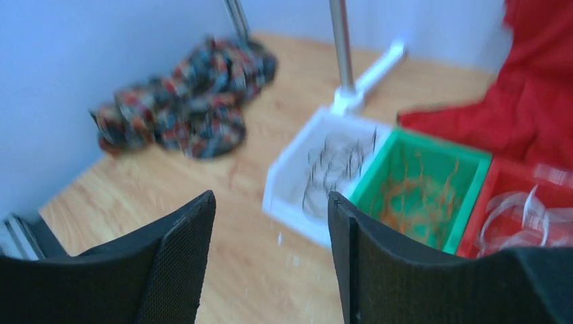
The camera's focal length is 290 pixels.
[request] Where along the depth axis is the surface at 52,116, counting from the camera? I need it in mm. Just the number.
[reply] 594
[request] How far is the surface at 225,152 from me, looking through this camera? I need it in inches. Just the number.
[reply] 22
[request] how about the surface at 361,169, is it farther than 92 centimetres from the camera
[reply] Nope
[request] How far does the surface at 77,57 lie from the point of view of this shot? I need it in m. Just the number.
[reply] 0.59
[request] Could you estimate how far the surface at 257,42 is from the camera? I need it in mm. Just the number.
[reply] 718
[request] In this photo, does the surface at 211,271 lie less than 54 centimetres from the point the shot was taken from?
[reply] Yep
